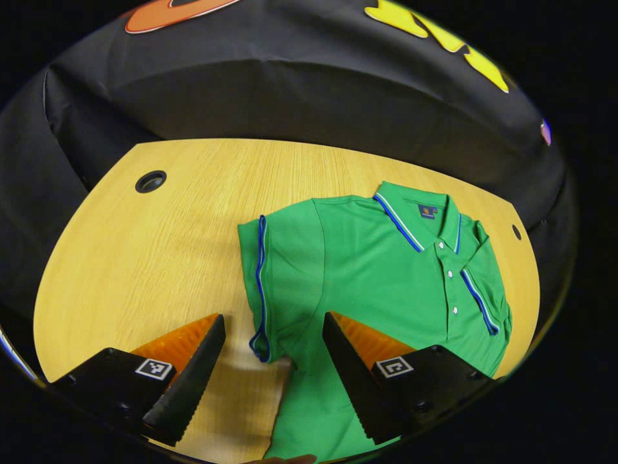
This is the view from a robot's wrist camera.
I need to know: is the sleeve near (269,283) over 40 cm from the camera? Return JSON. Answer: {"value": false}
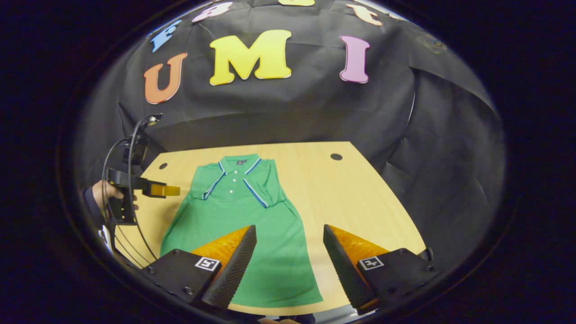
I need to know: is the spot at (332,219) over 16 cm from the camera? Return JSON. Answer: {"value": true}
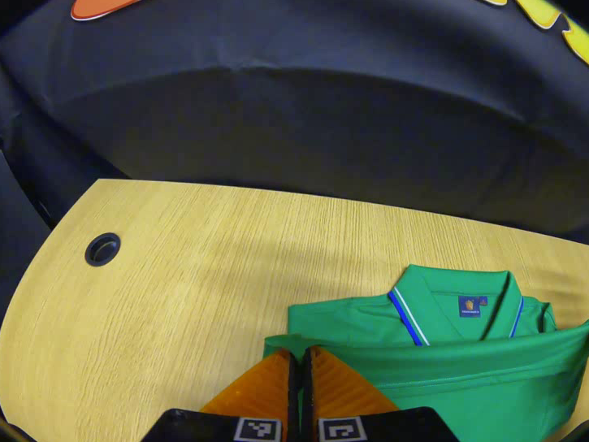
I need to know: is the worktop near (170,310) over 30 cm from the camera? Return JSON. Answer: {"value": false}
